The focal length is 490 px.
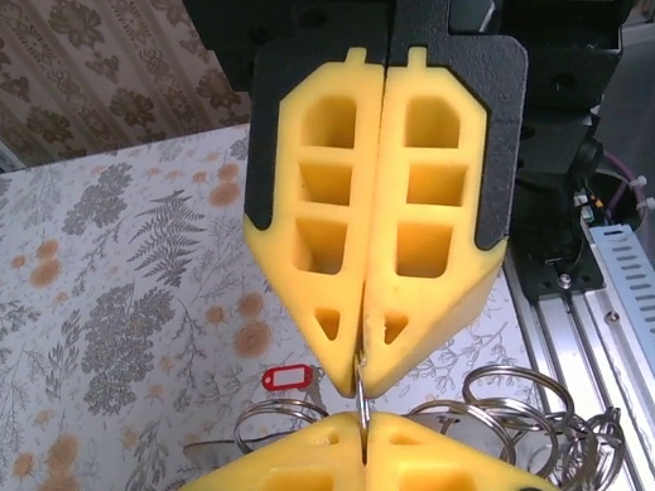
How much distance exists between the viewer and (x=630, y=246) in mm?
456

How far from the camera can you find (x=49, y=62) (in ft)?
2.326

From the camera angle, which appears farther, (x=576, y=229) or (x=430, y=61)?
(x=576, y=229)

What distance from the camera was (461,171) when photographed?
0.299 ft

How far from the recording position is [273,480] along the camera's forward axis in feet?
0.234

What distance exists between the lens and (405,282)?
0.091 m

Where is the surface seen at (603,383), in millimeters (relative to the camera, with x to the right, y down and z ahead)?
(228, 113, 388)

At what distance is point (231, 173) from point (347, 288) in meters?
0.586

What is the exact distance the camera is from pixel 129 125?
0.797 meters

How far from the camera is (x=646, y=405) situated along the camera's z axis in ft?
1.212

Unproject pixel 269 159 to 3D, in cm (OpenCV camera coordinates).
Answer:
(-1.1, -1.7, 9.9)

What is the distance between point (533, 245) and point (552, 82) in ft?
1.253

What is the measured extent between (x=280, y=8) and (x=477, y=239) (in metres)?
0.069

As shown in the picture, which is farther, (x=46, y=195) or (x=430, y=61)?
(x=46, y=195)

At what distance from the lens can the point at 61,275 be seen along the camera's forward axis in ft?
2.017

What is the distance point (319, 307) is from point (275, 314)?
1.374 ft

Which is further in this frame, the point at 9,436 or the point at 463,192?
the point at 9,436
